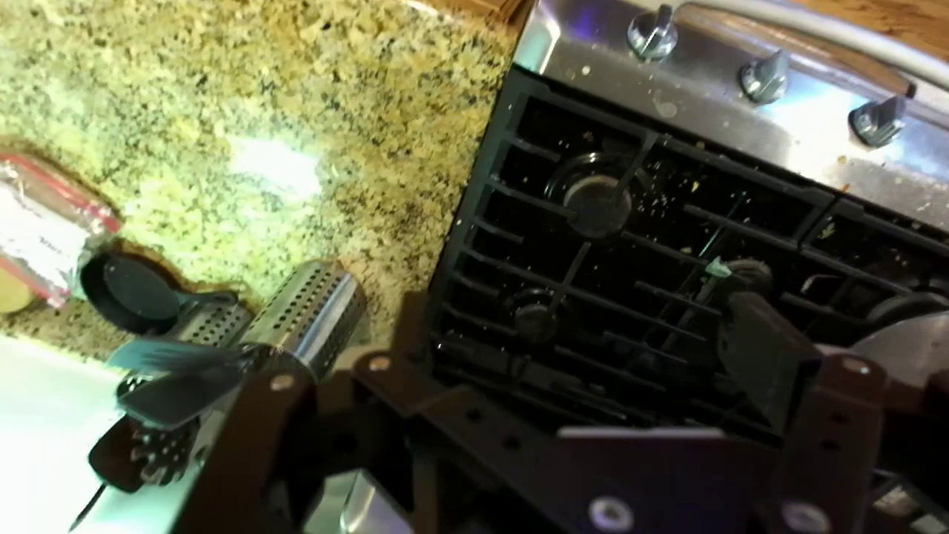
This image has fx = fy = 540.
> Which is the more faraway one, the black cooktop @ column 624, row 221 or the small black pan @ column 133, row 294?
the small black pan
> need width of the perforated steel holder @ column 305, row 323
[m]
roughly 0.112 m
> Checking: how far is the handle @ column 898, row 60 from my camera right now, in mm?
Around 560 mm.
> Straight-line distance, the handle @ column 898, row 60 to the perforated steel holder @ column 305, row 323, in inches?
The distance is about 28.2 in.
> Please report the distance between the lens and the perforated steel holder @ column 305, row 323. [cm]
About 67.8 cm.
